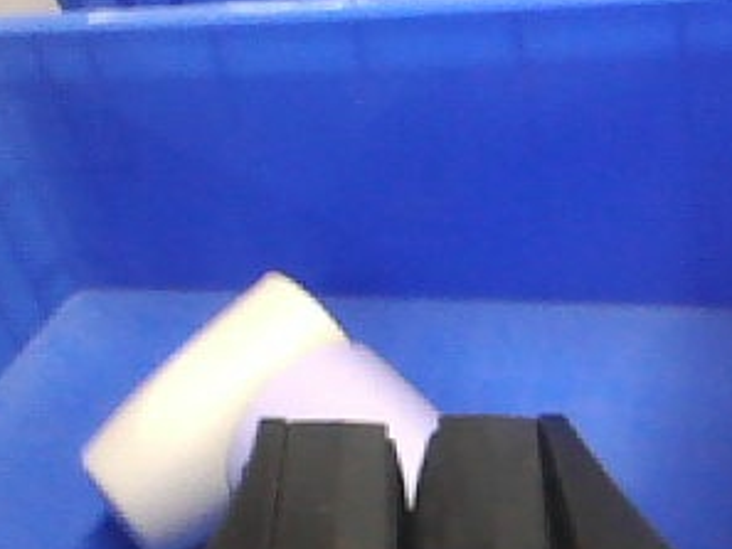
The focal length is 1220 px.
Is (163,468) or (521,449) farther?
(163,468)

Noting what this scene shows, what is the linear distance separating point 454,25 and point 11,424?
0.282 m

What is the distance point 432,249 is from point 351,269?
0.046 meters

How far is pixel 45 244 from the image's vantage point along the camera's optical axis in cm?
63.0

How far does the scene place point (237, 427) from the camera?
46.0cm

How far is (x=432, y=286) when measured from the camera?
0.576 metres

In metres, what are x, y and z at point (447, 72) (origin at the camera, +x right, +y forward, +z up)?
(0.034, 0.499, 0.084)

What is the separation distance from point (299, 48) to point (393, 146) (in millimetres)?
59

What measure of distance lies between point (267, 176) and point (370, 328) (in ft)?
0.285

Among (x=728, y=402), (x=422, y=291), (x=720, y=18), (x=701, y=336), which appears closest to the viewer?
(x=720, y=18)

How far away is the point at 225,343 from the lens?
1.586 feet

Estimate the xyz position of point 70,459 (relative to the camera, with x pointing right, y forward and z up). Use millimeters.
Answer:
(-131, 556, -82)

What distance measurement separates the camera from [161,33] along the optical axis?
53.4 cm

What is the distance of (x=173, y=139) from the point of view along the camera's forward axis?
56.9 cm

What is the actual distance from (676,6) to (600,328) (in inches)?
6.16

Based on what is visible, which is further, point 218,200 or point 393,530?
point 218,200

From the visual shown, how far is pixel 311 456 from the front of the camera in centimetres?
10.9

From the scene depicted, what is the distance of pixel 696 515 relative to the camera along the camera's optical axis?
0.452 metres

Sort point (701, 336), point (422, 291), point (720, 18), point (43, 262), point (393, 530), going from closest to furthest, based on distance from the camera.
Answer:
1. point (393, 530)
2. point (720, 18)
3. point (701, 336)
4. point (422, 291)
5. point (43, 262)

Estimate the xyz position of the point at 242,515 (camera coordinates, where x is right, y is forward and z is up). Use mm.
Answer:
(-10, 102, -20)

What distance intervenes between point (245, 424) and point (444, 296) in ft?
0.512

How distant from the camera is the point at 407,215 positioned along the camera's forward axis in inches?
21.78

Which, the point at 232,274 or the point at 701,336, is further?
the point at 232,274
